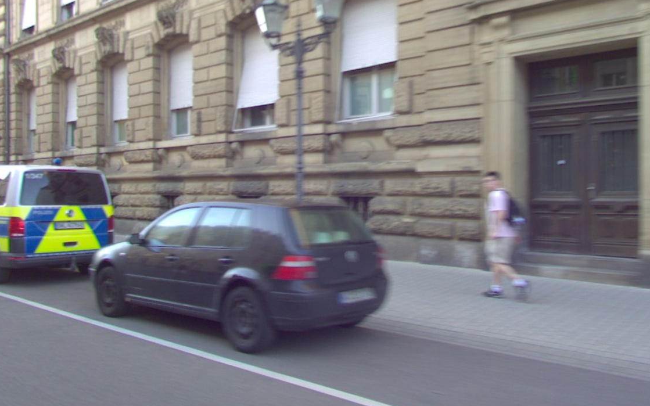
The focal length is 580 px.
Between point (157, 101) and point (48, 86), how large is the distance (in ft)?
24.1

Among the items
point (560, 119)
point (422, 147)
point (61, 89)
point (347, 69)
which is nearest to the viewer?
point (560, 119)

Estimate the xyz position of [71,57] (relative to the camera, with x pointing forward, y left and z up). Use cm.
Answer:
(2101, 926, 514)

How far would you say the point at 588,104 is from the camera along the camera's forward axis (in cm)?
959

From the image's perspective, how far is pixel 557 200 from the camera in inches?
394

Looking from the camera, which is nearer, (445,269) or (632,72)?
(632,72)

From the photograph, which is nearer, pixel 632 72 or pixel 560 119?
pixel 632 72

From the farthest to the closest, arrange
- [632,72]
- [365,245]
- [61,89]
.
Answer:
[61,89]
[632,72]
[365,245]

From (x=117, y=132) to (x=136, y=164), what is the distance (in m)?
2.79

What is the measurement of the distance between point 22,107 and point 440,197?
2104 centimetres

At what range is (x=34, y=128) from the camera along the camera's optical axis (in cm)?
2463

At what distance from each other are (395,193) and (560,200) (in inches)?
126

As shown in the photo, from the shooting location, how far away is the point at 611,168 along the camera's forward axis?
953 centimetres

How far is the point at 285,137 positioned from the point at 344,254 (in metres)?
8.75

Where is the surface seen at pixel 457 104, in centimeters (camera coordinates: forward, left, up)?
(1067, -245, 178)

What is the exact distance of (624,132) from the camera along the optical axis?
9.38m

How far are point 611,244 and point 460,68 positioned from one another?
393cm

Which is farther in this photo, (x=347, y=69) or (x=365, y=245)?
(x=347, y=69)

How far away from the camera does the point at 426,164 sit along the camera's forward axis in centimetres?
1099

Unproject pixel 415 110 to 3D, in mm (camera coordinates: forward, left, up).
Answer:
(11548, -1817, 1804)

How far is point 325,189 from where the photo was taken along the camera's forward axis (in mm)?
13007

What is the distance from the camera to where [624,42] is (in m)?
8.93

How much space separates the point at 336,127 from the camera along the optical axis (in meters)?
13.0
